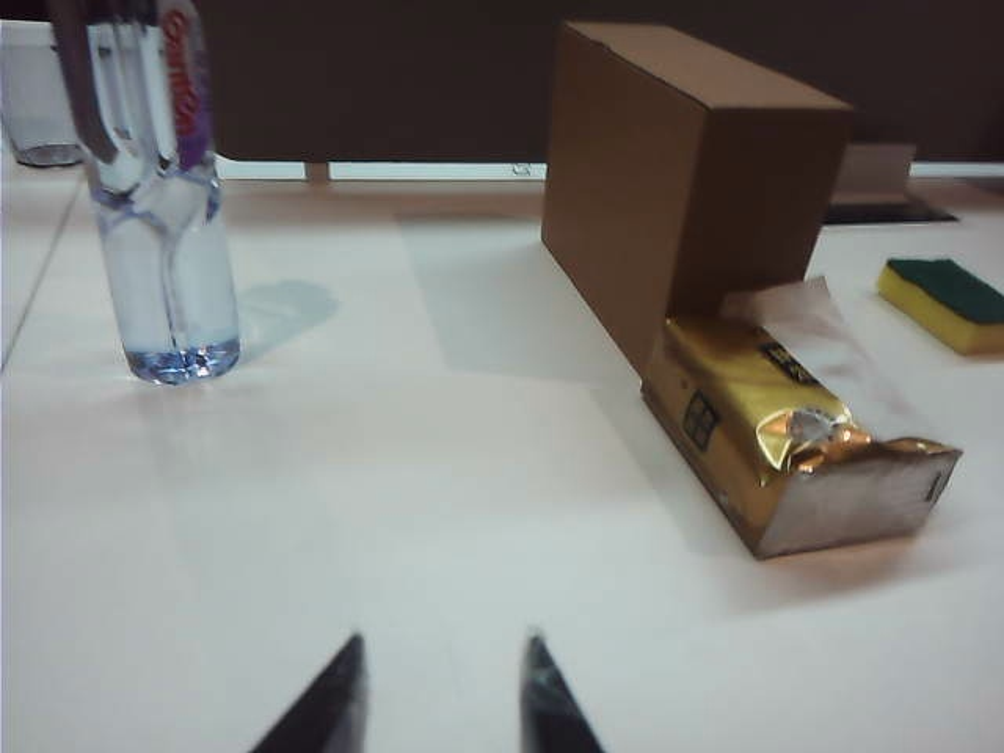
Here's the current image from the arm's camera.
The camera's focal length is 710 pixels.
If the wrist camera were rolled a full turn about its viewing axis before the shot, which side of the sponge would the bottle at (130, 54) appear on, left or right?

left

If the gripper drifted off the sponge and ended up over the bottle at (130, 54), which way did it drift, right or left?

left

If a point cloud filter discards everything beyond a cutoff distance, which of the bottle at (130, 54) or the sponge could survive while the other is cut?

the bottle

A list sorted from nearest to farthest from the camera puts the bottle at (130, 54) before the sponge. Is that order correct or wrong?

correct

